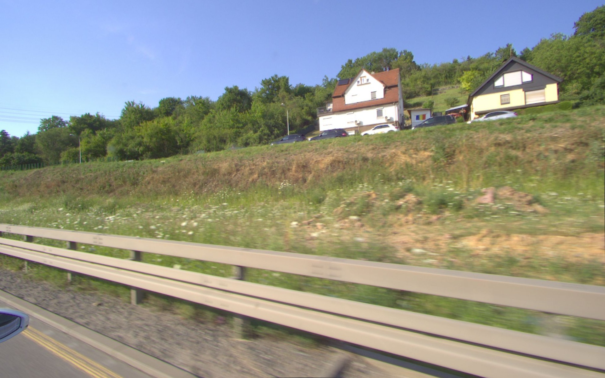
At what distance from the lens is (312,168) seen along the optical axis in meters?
24.3

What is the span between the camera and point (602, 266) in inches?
222

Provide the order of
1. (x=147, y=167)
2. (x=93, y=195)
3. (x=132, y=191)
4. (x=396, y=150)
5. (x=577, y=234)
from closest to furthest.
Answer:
(x=577, y=234)
(x=396, y=150)
(x=93, y=195)
(x=132, y=191)
(x=147, y=167)

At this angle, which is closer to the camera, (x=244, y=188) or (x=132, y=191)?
(x=244, y=188)

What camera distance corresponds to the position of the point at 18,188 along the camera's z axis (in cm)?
3969

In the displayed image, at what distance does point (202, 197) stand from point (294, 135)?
142 feet

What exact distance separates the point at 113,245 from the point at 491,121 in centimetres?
2826

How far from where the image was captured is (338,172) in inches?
927

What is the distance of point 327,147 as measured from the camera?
1118 inches

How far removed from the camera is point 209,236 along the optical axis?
780 cm

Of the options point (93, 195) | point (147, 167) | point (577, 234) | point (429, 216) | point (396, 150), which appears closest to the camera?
point (577, 234)

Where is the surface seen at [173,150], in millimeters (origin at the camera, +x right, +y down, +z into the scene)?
(-25209, -8215, 60110)

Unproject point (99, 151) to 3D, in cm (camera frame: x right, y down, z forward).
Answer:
(-4149, -855, 6318)

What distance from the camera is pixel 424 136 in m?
24.8

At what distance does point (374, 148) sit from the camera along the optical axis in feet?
83.5

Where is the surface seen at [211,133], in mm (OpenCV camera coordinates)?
(-17199, -11201, 58376)

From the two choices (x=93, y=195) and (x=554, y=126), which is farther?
(x=93, y=195)

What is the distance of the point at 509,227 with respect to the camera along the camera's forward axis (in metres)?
7.23

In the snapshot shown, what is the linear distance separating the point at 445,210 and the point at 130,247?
30.8 feet

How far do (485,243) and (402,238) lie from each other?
6.49 feet

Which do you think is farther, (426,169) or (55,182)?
(55,182)

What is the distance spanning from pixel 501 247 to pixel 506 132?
18.9 meters

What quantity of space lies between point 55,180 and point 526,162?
156 feet
